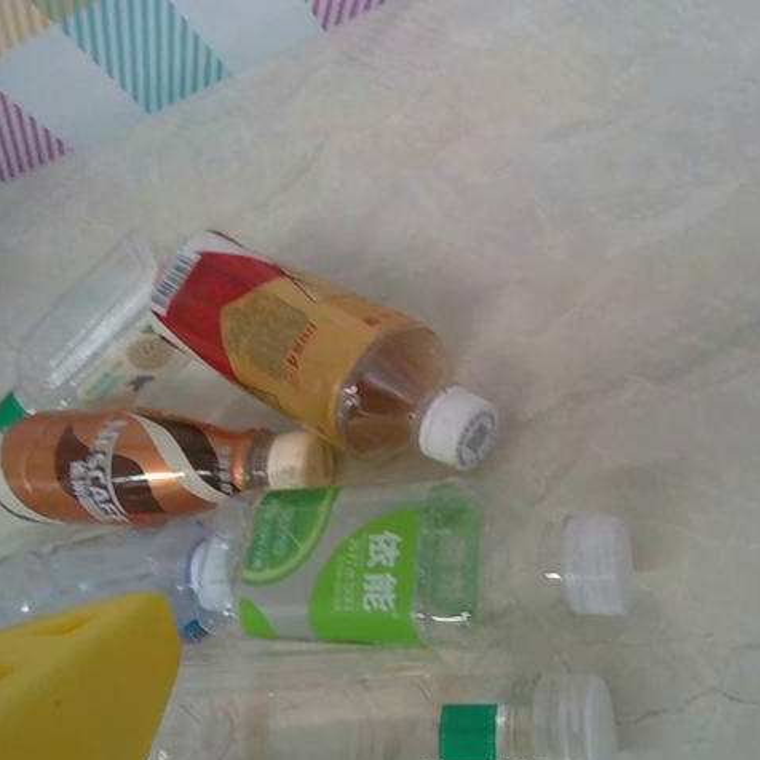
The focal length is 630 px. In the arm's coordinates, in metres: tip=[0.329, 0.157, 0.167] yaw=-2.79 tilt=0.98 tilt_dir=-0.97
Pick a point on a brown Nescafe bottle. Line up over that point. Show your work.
Brown Nescafe bottle: pixel (109, 467)
Going straight down, the gripper lands at: (641, 667)
Error right in the image ≈ -0.219 m
Error up in the image ≈ 0.087 m
Image right, in the arm's axes = (cos(yaw), sin(yaw)) = (cos(-2.79), sin(-2.79)) = (-0.939, -0.344)
Image up, in the arm's axes = (-sin(yaw), cos(yaw)) = (0.344, -0.939)
Move = error right × image right + error up × image up = -0.219 × (-0.939, -0.344) + 0.087 × (0.344, -0.939) = (0.236, -0.006) m
Goal = tip + move = (0.329, 0.157) + (0.236, -0.006) = (0.565, 0.151) m
Distance to move = √(0.236² + (-0.006)²) = 0.236 m
Already lined up (within 0.02 m)? 0.236 ≥ 0.02, so no
